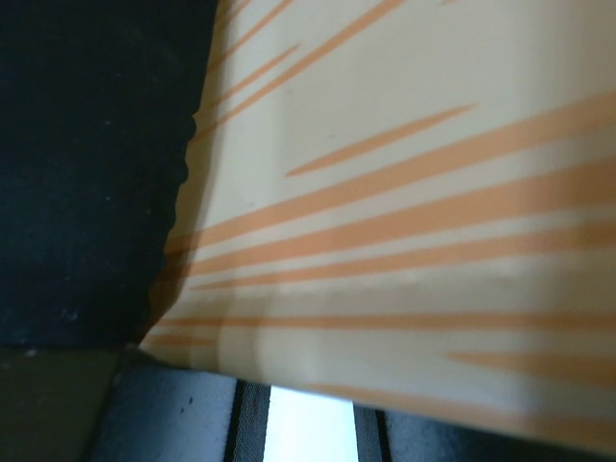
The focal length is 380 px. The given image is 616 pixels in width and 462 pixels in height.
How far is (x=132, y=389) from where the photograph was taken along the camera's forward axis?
38 millimetres

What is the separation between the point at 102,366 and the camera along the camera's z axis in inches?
1.39

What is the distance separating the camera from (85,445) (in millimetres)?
31

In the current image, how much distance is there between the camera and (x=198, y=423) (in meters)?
0.056

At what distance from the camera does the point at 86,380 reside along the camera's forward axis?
0.033 m

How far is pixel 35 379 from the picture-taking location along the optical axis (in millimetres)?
33

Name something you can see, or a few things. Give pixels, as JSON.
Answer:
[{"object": "cabinet panel", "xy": [404, 192]}]

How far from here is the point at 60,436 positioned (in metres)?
0.030
